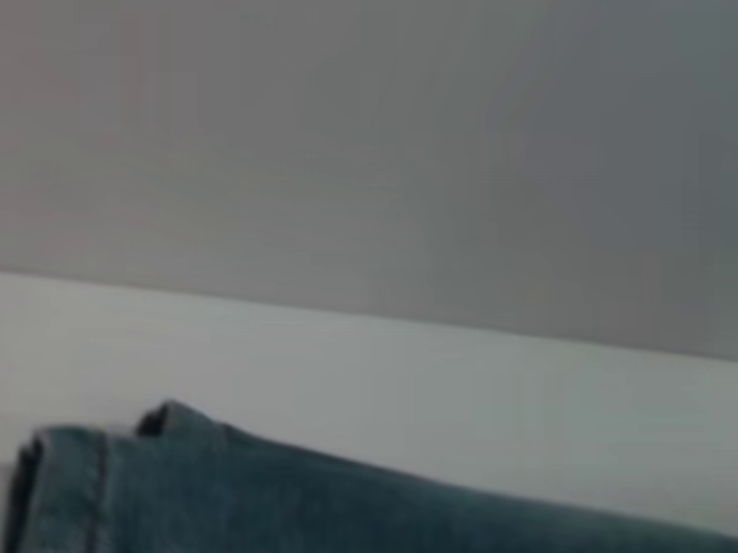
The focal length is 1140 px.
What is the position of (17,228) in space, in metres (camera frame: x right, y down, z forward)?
(-0.104, -0.014, 0.340)

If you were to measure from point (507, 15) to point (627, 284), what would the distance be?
13.7cm

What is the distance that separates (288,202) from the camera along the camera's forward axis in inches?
13.98

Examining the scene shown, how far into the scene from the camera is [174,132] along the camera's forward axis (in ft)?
1.071

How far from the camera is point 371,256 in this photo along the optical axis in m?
0.381

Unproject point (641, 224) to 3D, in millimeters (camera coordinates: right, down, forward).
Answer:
(94, -18, 398)

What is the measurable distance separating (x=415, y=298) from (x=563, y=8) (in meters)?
0.121

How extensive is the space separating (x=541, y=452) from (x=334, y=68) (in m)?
0.149

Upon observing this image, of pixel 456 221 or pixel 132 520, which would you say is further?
pixel 456 221

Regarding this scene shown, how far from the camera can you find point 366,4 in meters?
0.308

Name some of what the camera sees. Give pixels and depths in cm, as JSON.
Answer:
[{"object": "stitched hem", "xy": [61, 533], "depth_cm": 28.2}]

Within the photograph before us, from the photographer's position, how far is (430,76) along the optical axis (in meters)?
0.331

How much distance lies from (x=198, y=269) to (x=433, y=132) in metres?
0.088

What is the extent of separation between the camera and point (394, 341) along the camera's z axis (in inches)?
15.65

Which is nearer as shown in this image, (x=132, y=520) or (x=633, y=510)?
(x=132, y=520)

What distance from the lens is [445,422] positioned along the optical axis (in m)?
0.376

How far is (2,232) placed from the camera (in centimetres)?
34.0
